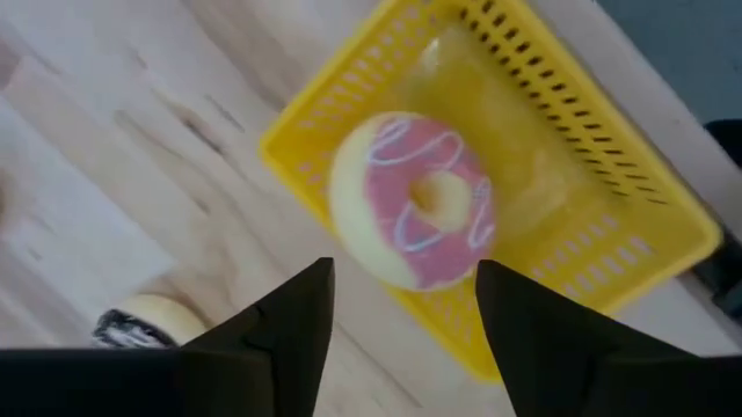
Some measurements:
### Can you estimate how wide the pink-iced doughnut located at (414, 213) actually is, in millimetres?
69 mm.

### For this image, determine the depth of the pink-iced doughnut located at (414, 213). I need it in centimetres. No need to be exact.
15 cm.

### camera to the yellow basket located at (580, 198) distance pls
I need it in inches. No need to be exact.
8 in.

